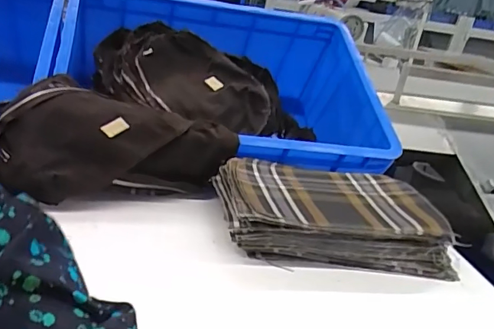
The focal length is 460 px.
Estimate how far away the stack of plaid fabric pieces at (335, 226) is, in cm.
58.9
